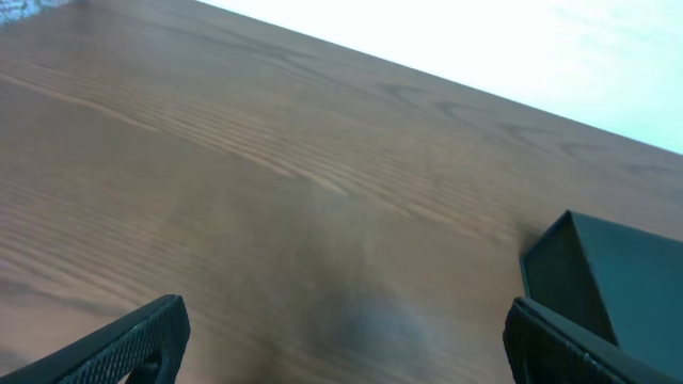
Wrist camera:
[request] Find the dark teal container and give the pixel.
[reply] (x=624, y=271)
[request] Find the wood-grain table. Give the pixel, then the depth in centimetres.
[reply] (x=268, y=160), 38.5 cm
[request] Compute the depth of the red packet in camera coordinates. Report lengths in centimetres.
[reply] not in frame
